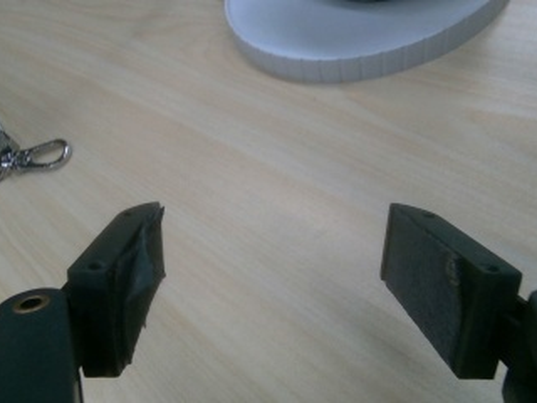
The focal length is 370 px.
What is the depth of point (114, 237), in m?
0.079
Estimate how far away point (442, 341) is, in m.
0.077
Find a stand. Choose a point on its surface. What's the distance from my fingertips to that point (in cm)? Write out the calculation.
Where the fingertips would meet: pixel (268, 222), depth: about 11.2 cm
Stand: pixel (353, 39), depth: about 19.8 cm
Ahead = object depth - fingertip depth = 19.8 - 11.2 = 8.6 cm
Right of the fingertips: about 5.3 cm
Down from the fingertips: about -9.4 cm
Total distance = sqrt(ahead^2 + right^2 + down^2) = sqrt(8.6^2 + 5.3^2 + (-9.4)^2) = 13.8 cm
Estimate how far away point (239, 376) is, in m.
0.147
